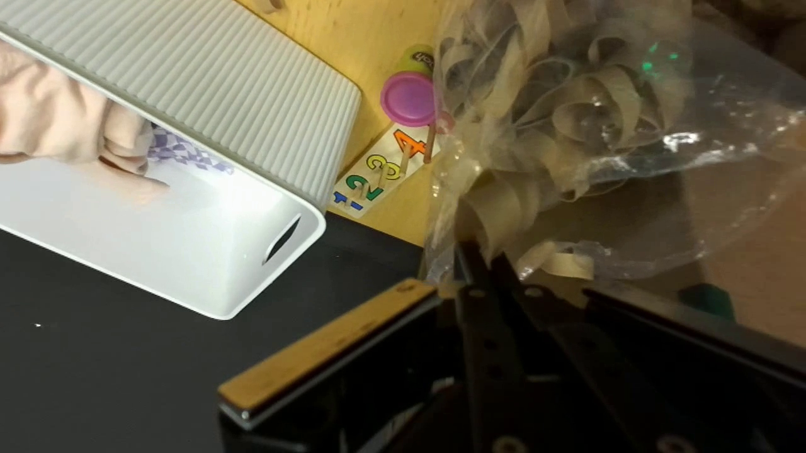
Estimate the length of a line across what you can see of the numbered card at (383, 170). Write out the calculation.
Physical size ≈ 5.3 cm
Endpoints: (365, 152), (398, 185)
Size in the image = √((398 − 365)² + (185 − 152)²) = 47 px
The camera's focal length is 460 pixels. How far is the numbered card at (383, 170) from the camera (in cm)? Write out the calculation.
Distance = focal length × physical size ÷ size in the image = 460 × 5.3 ÷ 47 = 51.9 cm
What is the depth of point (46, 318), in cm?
56.5
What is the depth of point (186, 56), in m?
0.33
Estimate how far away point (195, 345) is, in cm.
57.8
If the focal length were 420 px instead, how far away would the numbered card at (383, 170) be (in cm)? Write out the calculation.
Distance = focal length × physical size ÷ size in the image = 420 × 5.3 ÷ 47 = 47.4 cm
